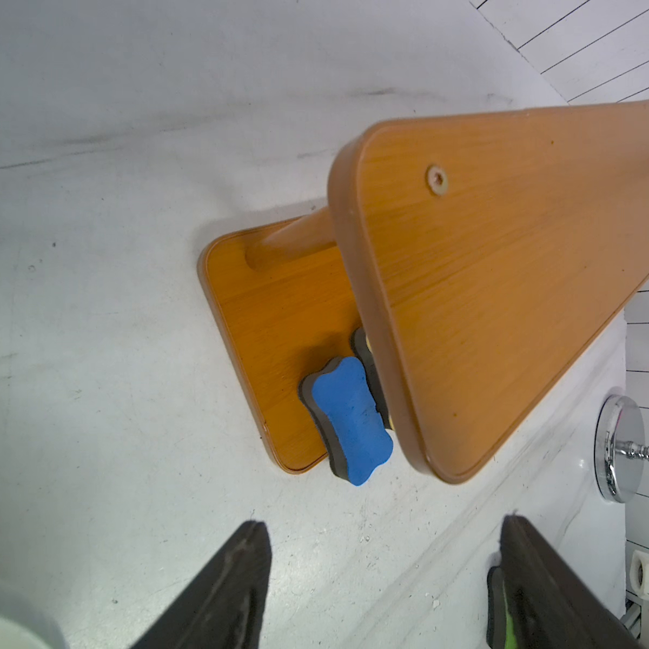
### From fingertips to the blue eraser located at column 337, row 399, what's the distance in cm? Leave out the unit.
11.8

